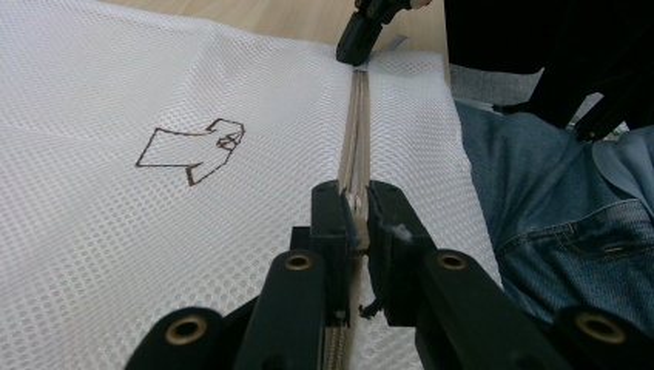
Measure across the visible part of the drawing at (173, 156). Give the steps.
True size ≈ 6.1 cm
Edges: (136, 162), (235, 148)
Size in pixels = √((235 − 136)² + (162 − 148)²) = 100 px
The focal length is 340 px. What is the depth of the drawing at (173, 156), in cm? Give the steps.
Distance = focal length × true size ÷ size in pixels = 340 × 6.1 ÷ 100 = 20.7 cm
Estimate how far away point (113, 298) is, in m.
0.159
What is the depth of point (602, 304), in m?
0.235
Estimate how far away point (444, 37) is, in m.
0.354
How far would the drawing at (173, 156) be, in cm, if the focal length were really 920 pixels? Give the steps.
Distance = focal length × true size ÷ size in pixels = 920 × 6.1 ÷ 100 = 56.1 cm
